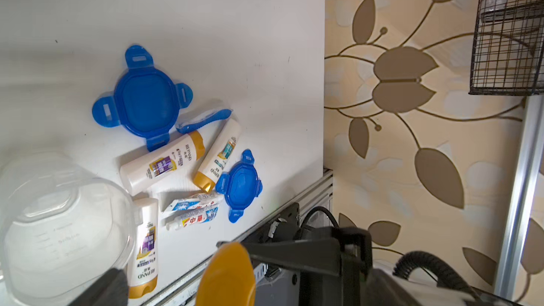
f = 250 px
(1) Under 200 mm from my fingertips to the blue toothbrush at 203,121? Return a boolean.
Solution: false
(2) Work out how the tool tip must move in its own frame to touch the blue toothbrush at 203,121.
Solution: 65 mm left, 61 mm down, 293 mm forward
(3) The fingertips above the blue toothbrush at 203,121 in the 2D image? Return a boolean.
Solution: false
